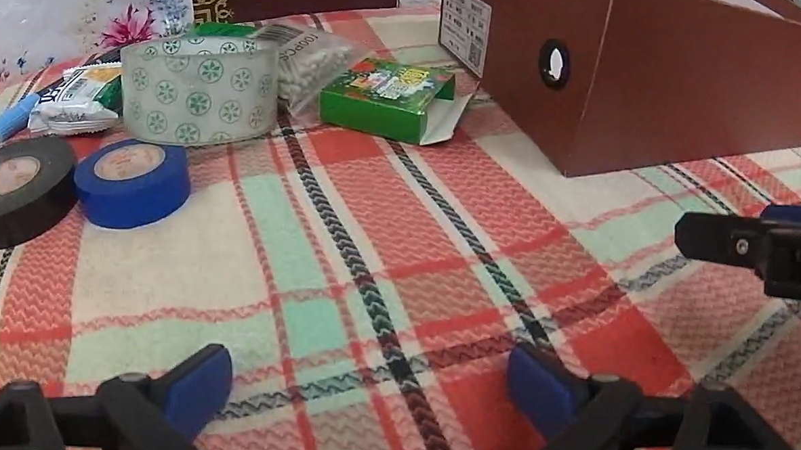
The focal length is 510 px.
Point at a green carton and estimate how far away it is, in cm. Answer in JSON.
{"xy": [405, 103], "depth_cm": 25.4}
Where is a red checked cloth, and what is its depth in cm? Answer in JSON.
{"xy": [367, 277], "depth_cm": 18.3}
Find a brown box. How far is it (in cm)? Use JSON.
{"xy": [627, 51], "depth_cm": 19.6}
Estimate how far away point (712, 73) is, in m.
0.214
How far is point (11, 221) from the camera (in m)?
0.186
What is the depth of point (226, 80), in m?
0.227
